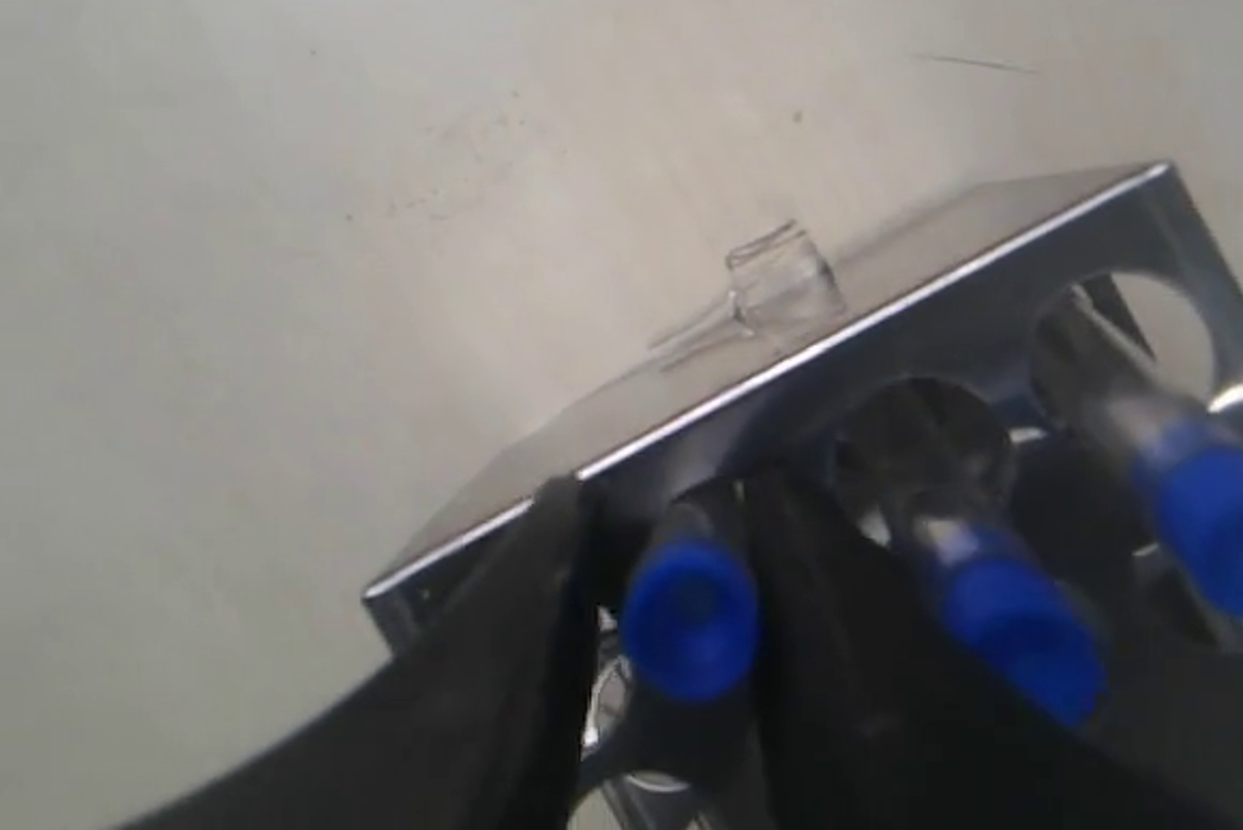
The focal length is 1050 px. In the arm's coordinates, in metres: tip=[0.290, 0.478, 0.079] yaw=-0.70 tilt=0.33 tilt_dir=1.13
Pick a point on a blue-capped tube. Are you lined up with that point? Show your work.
Blue-capped tube: at (693, 618)
Spot straight below the gripper: (678, 551)
Gap right in the picture ≈ 0.003 m
Gap up in the picture ≈ 0.001 m
Picture right, in the arm's axes = (cos(yaw), sin(yaw)) = (cos(-0.70), sin(-0.70)) = (0.765, -0.644)
Picture up, in the arm's axes = (-sin(yaw), cos(yaw)) = (0.644, 0.765)
Move = gap right × picture right + gap up × picture up = 0.003 × (0.765, -0.644) + 0.001 × (0.644, 0.765) = (0.003, -0.001) m
Target = tip + move = (0.290, 0.478) + (0.003, -0.001) = (0.293, 0.477) m
Distance to move = √(0.003² + (-0.001)²) = 0.003 m
Lined up (within 0.02 m)? 0.003 < 0.02, so yes
